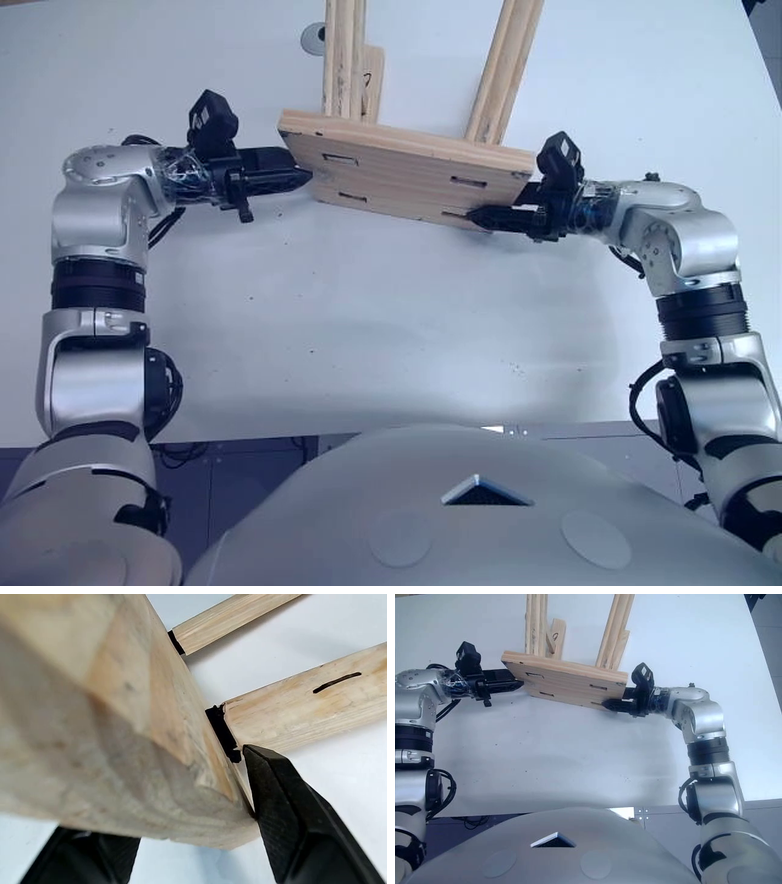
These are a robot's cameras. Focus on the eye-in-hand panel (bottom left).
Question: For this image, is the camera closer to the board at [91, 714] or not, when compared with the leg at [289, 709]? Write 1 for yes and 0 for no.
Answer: 1

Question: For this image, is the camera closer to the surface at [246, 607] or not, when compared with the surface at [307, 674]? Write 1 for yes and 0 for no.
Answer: 0

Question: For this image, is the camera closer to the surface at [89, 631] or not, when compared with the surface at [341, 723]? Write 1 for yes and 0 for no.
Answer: 1

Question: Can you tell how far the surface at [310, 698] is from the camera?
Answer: 115 mm

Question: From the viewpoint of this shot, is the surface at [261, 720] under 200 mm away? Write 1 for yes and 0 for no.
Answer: 1

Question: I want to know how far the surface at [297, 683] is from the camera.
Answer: 122 mm

